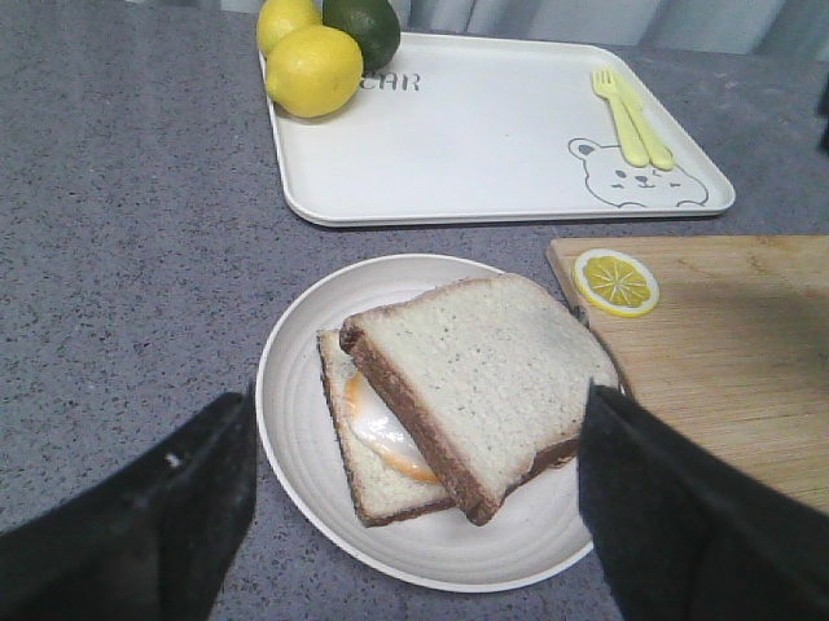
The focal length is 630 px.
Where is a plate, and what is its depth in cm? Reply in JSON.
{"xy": [536, 536], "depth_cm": 31.2}
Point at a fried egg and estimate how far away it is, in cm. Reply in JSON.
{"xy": [376, 426], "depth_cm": 31.0}
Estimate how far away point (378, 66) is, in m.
0.561
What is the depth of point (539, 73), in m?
0.643
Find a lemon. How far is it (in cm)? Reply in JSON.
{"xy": [614, 281], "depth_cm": 42.7}
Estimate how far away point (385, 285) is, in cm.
39.1
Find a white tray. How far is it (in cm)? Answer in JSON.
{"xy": [473, 130], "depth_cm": 55.2}
